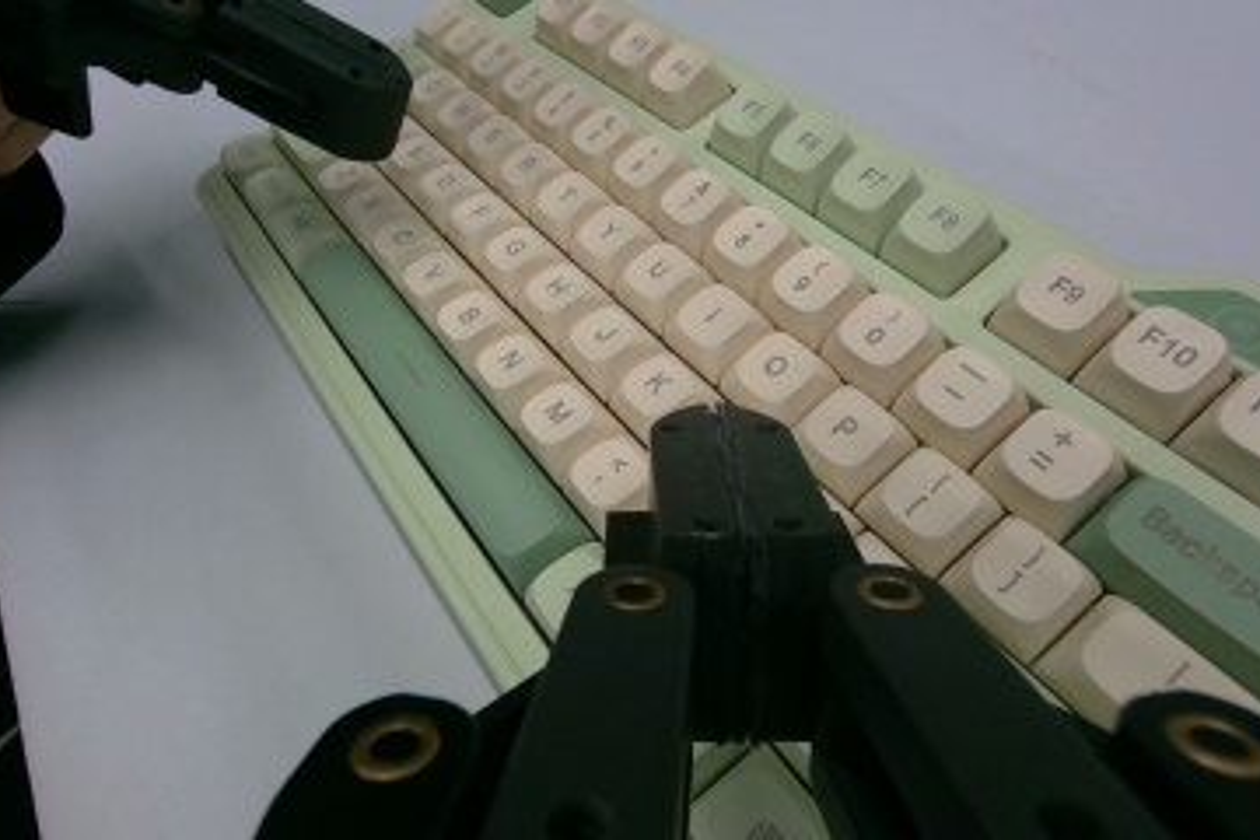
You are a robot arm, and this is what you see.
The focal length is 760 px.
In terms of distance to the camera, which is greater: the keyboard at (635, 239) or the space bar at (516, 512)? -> keyboard
